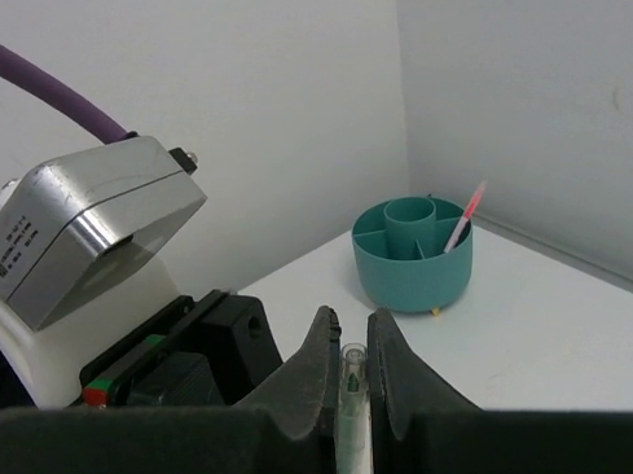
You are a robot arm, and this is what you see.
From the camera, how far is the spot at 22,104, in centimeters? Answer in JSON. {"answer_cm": 58.5}
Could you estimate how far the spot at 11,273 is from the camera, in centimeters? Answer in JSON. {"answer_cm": 12.3}
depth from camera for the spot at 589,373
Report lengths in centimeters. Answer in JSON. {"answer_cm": 50.0}
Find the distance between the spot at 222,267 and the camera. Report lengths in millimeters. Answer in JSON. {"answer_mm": 805}
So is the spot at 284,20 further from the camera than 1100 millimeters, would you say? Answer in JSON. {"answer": false}
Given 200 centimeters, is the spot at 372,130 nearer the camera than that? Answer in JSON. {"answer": true}
